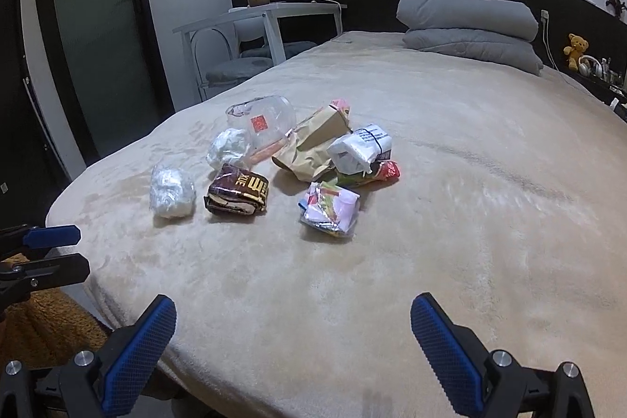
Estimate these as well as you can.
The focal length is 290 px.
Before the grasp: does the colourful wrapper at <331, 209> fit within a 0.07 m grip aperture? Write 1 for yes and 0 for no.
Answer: 1
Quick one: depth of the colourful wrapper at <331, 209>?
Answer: 24.7 cm
